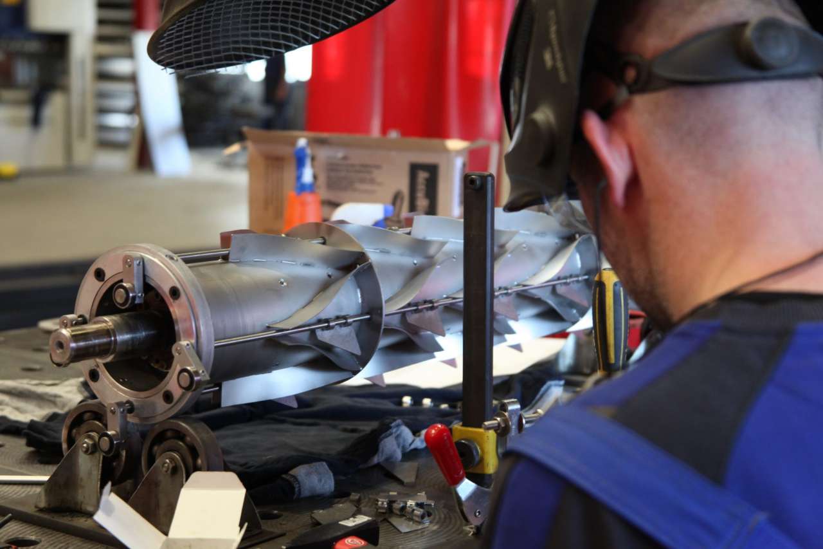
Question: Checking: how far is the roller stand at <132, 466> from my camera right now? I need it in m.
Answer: Maybe 1.53 m.

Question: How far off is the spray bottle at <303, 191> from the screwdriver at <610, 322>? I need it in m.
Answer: Somewhere around 1.10 m.

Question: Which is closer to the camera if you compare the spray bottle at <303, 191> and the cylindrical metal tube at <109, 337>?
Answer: Should be the cylindrical metal tube.

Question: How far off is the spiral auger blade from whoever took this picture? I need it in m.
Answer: That's 1.57 m.

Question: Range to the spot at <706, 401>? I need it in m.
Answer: Looks like 1.07 m.

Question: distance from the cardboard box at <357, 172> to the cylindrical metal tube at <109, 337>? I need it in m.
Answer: I get 1.33 m.

